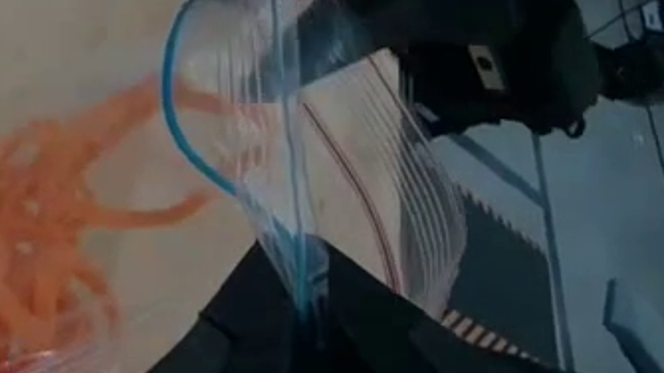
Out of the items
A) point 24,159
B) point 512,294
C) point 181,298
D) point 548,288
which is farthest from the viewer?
point 548,288

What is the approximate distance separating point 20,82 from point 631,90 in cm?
65.9

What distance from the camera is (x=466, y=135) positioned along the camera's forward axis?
240.9 centimetres

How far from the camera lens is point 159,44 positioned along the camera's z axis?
400mm

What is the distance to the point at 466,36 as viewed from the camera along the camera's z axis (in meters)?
0.197

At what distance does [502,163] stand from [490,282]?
562 mm

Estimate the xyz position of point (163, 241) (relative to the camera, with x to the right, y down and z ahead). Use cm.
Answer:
(-9.9, 3.2, 36.8)

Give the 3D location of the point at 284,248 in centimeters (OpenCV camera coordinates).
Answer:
(-0.7, 0.9, 9.7)

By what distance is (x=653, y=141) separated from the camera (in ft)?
14.054

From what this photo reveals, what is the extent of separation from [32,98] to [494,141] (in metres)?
2.377

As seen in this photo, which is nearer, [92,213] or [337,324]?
[337,324]

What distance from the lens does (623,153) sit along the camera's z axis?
3.753 m

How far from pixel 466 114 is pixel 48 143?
0.210 m

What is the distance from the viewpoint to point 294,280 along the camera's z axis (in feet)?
0.286

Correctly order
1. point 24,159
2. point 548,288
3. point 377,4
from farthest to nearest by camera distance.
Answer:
point 548,288
point 24,159
point 377,4

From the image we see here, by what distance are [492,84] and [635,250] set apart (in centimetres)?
346.9

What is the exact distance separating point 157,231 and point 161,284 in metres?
0.031

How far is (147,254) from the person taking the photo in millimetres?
356

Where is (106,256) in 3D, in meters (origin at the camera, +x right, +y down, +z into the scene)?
(-0.121, 0.038, 0.334)

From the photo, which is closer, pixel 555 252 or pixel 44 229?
pixel 44 229

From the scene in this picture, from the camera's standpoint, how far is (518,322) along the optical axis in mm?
2246

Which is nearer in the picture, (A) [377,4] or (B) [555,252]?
(A) [377,4]

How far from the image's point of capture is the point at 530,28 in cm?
21.6
